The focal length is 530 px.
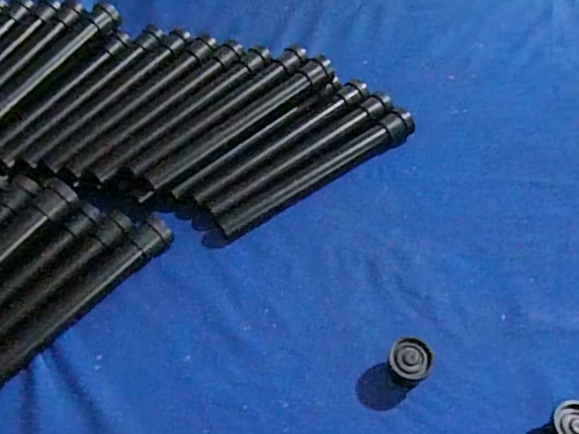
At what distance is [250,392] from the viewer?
0.43 meters

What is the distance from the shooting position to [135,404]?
43.5cm

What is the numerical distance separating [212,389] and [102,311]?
0.427 ft

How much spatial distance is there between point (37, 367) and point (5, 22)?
0.44m

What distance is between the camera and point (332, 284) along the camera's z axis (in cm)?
49.1

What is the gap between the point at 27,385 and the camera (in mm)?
446

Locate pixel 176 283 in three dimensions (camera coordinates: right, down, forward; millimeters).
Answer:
(-105, 63, 496)

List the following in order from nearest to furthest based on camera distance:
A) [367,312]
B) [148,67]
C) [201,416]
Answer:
[201,416] < [367,312] < [148,67]

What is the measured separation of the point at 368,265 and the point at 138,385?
231mm

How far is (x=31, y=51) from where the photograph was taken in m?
0.63

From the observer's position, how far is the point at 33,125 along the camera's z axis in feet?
1.94

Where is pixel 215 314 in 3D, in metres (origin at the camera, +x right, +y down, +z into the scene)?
(-0.067, 0.089, 0.478)

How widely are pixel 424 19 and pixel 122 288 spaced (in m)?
0.54

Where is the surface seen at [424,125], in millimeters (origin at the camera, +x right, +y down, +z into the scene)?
(157, -106, 608)

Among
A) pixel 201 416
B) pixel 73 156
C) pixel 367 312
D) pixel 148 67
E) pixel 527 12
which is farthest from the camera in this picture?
pixel 527 12

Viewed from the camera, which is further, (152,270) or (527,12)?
(527,12)

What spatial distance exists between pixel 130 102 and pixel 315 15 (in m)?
0.31

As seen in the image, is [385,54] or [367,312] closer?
[367,312]

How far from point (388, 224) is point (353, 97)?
0.17 m

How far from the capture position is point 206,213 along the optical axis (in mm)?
535

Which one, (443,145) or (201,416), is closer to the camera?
(201,416)

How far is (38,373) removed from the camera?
45.2 cm

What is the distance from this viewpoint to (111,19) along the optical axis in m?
0.64
